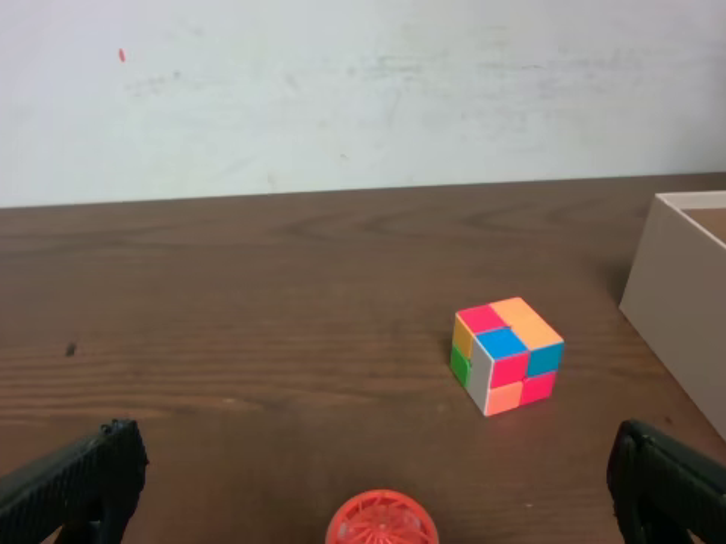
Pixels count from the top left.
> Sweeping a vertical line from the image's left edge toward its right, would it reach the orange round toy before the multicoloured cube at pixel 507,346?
yes
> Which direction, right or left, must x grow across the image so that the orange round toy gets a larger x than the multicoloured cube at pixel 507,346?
left
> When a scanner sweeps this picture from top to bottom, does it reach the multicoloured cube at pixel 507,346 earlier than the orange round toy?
yes
